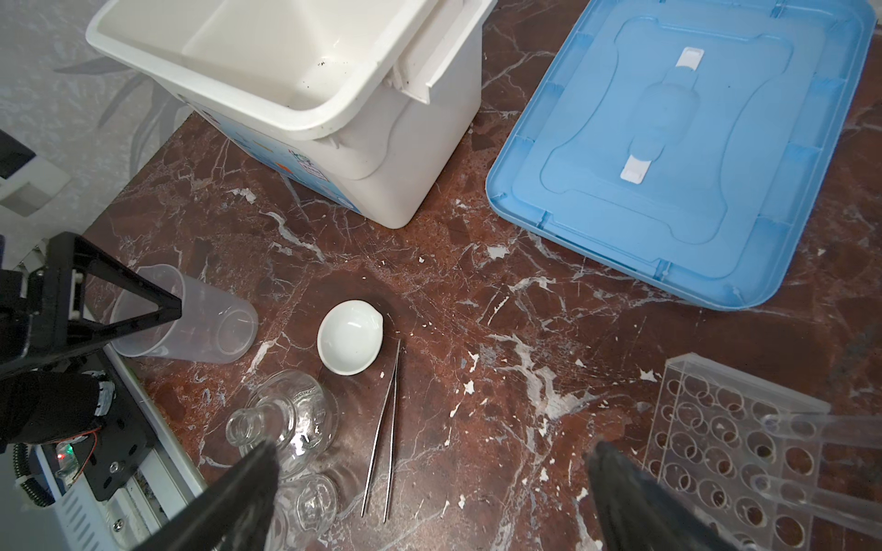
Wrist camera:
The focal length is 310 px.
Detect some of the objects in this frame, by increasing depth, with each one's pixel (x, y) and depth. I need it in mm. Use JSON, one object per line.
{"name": "white plastic storage bin", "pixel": [364, 105], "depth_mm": 196}
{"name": "clear glass bottle", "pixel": [291, 410], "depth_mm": 246}
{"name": "clear glass bottle", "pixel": [305, 506], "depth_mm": 274}
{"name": "blue plastic lid", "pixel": [684, 148], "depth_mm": 293}
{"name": "white ceramic bowl", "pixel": [349, 338], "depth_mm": 302}

